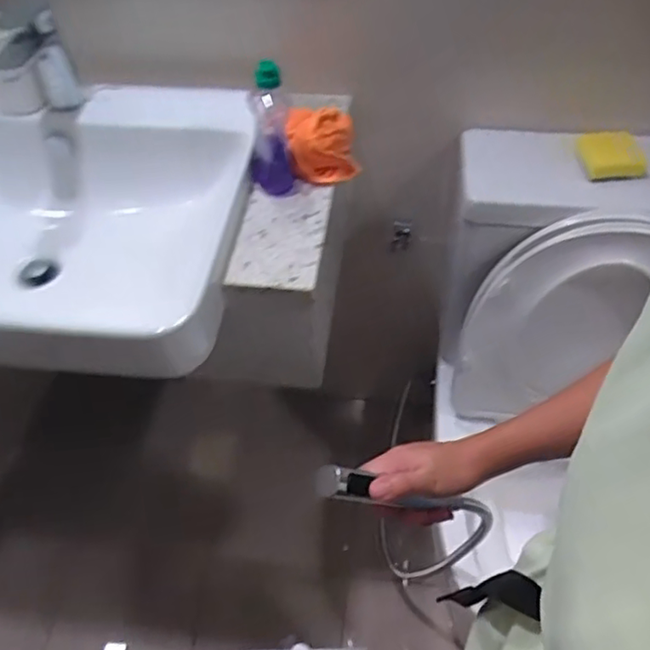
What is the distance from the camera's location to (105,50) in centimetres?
86.8

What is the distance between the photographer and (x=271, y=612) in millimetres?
1320

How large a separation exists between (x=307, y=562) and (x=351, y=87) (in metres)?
1.06

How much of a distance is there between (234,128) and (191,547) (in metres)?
0.90

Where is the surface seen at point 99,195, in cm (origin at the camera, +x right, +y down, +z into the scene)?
(-31.4, -18.1, 85.1)

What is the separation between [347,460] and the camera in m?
1.56

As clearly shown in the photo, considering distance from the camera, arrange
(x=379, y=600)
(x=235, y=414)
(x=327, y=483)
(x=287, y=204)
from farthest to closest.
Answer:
1. (x=235, y=414)
2. (x=379, y=600)
3. (x=287, y=204)
4. (x=327, y=483)

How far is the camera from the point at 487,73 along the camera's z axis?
2.949 feet

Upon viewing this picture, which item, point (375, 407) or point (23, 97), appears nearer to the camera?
point (23, 97)

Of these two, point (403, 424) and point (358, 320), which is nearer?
point (358, 320)

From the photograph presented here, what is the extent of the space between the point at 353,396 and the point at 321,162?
0.89 m

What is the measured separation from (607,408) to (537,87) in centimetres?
76.2

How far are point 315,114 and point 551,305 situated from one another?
1.445 ft

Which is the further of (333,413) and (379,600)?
(333,413)

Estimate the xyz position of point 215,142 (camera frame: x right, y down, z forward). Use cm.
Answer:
(-15.3, -25.6, 85.6)

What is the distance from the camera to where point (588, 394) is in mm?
539

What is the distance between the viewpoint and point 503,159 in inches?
37.41

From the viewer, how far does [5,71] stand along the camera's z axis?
78.0 cm

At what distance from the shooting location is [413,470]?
552 mm

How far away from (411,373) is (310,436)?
306 mm

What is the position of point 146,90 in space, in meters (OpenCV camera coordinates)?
(-0.270, -0.355, 0.923)

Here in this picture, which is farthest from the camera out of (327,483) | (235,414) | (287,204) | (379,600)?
(235,414)

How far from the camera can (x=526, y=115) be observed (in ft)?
3.07
